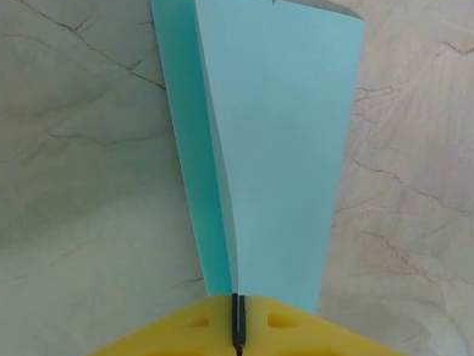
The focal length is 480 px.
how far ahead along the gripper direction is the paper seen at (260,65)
around 52 millimetres
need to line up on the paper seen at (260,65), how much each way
6 millimetres right; 35 millimetres up
